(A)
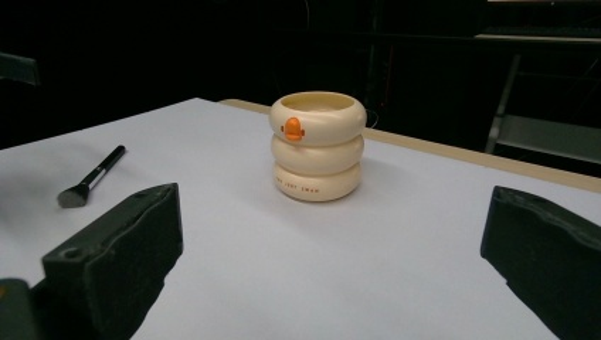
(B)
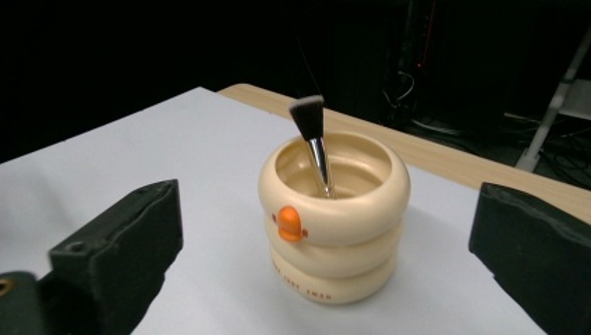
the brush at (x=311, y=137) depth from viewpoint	22 cm.
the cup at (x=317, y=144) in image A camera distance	30 cm.
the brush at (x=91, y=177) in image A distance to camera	37 cm.
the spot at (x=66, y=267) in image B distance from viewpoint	5 cm.
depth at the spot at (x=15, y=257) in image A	27 cm.
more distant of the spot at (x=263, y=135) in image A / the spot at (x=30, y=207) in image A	The spot at (x=263, y=135) in image A.
